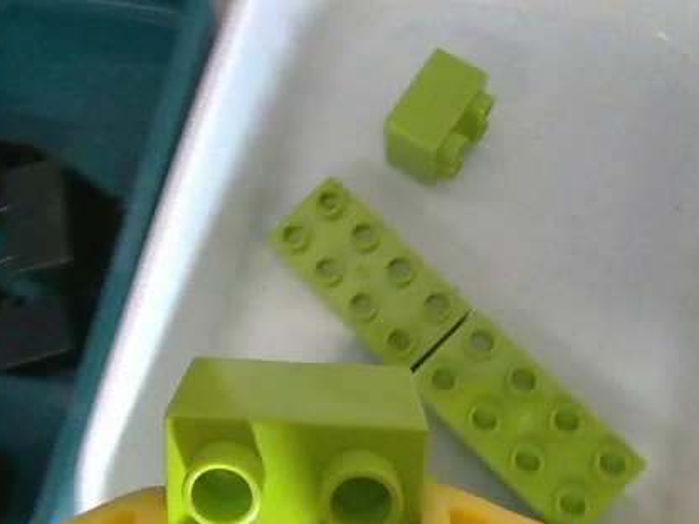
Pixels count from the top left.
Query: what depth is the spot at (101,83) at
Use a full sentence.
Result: Looking through the camera, the spot at (101,83) is about 26.1 cm away.
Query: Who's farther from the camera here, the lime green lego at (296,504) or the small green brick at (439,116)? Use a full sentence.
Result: Of the pair the lime green lego at (296,504) and the small green brick at (439,116), the one farther out is the small green brick.
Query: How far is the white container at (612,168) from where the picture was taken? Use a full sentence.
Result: By my estimate, the white container at (612,168) is 23.4 cm from the camera.
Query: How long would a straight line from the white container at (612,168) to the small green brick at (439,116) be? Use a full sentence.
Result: The Euclidean distance from the white container at (612,168) to the small green brick at (439,116) measures 6.6 cm.
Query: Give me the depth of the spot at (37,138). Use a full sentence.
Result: Measured from the camera, the spot at (37,138) is 25.8 cm away.
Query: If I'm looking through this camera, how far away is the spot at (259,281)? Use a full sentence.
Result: From where the picture was taken, the spot at (259,281) is about 23.2 cm away.
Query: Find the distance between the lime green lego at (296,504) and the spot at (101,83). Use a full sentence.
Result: The lime green lego at (296,504) and the spot at (101,83) are 23.3 cm apart.
